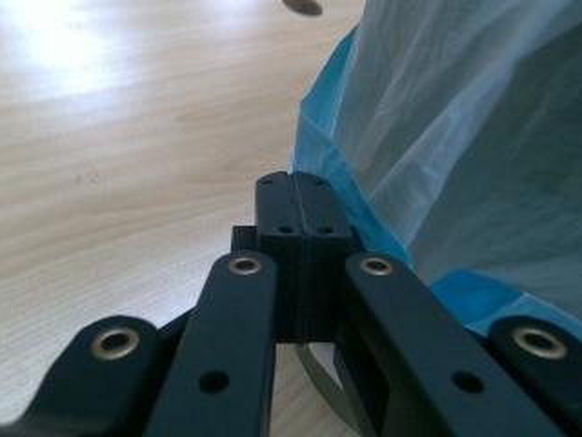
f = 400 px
Input: Tell me the distance from the viewpoint to the spot at x=64, y=102.
A. 13.0 centimeters
B. 26.1 centimeters
C. 52.4 centimeters
Output: B. 26.1 centimeters
Input: Tell me the distance between the spot at x=75, y=304 and the spot at x=266, y=119.
A. 10.9 centimeters
B. 19.5 centimeters
Output: B. 19.5 centimeters
Input: Guess how far the spot at x=213, y=60 is from the lens.
A. 17.9 centimeters
B. 5.0 centimeters
C. 9.5 centimeters
D. 33.8 centimeters
Output: D. 33.8 centimeters
Input: What's the distance from my viewpoint to the spot at x=231, y=90?
A. 17.4 centimeters
B. 32.2 centimeters
C. 9.4 centimeters
D. 59.6 centimeters
Output: B. 32.2 centimeters
